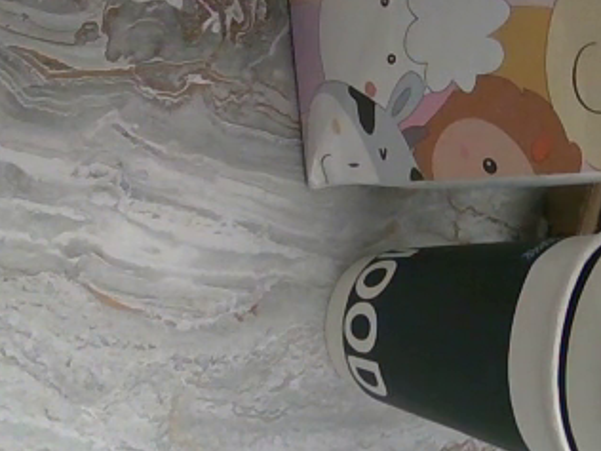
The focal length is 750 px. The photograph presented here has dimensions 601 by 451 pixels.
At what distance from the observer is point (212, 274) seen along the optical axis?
0.917 ft

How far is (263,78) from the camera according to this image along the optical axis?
0.295 m

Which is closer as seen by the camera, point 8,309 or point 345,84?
point 8,309

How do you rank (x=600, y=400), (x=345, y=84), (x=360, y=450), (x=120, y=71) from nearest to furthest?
(x=600, y=400)
(x=120, y=71)
(x=345, y=84)
(x=360, y=450)

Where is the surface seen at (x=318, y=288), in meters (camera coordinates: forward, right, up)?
(0.316, 0.007, -0.026)

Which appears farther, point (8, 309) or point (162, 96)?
point (162, 96)

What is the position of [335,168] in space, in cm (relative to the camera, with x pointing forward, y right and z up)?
(29.6, 1.3, 2.2)

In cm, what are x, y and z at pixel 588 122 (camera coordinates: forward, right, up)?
(20.9, 7.5, 2.7)

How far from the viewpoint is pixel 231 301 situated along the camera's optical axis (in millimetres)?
286

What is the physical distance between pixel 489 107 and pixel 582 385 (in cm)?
8.4

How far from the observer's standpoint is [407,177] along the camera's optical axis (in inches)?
10.52

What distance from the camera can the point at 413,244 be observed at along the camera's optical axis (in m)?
0.356

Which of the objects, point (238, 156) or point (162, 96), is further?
point (238, 156)

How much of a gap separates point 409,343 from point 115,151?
0.417ft

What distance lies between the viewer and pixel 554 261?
0.248 metres

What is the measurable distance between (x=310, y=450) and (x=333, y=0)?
180 millimetres

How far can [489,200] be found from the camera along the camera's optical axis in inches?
15.52

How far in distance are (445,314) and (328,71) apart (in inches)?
3.87

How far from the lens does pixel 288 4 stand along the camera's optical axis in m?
0.303

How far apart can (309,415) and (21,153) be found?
0.531ft

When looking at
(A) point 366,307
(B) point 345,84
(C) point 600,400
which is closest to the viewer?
(C) point 600,400

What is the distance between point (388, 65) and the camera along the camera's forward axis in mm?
259

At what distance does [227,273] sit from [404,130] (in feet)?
0.274
